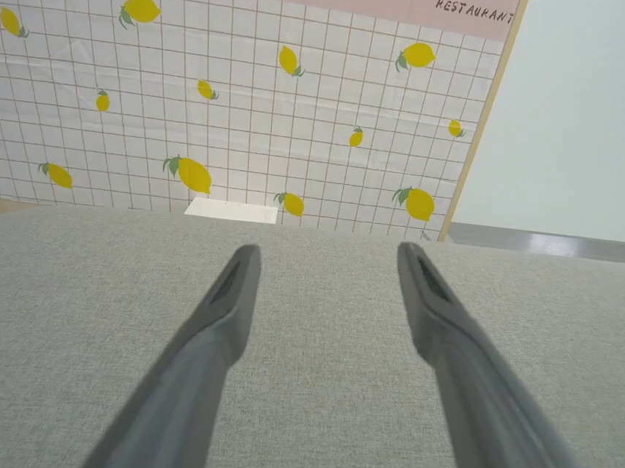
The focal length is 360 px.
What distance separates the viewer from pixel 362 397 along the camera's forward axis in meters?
0.239

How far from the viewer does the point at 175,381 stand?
0.229ft

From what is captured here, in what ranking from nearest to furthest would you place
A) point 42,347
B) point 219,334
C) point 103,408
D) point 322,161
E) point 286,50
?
1. point 219,334
2. point 103,408
3. point 42,347
4. point 286,50
5. point 322,161

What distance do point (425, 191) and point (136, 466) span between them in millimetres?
976

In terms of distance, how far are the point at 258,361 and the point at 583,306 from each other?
34.0cm

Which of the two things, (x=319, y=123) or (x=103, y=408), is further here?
(x=319, y=123)

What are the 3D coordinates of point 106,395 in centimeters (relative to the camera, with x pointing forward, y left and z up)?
(21.9, 12.6, -9.9)

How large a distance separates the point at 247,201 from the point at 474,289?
0.708 metres

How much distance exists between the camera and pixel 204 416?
2.85 inches

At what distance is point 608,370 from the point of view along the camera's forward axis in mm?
290

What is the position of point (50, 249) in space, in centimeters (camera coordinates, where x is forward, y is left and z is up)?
(35.3, 26.0, -1.5)

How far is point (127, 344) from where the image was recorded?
255 millimetres

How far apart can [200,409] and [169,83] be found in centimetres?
89.3

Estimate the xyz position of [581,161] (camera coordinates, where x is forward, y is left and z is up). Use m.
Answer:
(1.100, -0.837, 0.226)

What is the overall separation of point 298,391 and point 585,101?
1.208m

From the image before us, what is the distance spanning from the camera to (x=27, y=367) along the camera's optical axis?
0.229 meters

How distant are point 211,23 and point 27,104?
489 millimetres

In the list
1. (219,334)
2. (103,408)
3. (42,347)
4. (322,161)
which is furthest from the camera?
(322,161)

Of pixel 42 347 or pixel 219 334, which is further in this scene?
pixel 42 347

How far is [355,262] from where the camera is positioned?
388 millimetres

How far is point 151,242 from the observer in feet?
1.248

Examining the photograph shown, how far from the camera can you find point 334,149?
0.902 metres

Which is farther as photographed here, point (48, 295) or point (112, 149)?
point (112, 149)
